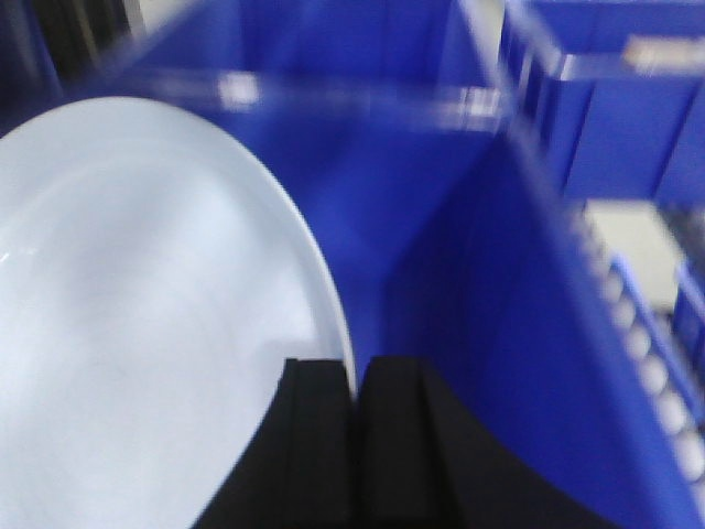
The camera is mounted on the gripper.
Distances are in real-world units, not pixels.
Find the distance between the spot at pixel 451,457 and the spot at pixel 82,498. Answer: The actual distance between the spot at pixel 451,457 and the spot at pixel 82,498 is close to 12.8 centimeters.
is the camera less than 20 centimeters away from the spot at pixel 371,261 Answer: No
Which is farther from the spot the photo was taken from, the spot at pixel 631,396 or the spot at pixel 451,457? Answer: Given the spot at pixel 631,396 and the spot at pixel 451,457, the farther one from the lens is the spot at pixel 631,396.
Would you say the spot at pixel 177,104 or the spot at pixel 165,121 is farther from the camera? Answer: Of the spot at pixel 177,104 and the spot at pixel 165,121, the more remote from the camera is the spot at pixel 177,104.
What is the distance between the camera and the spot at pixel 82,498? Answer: In this image, the depth of the spot at pixel 82,498 is roughly 15.6 centimeters.
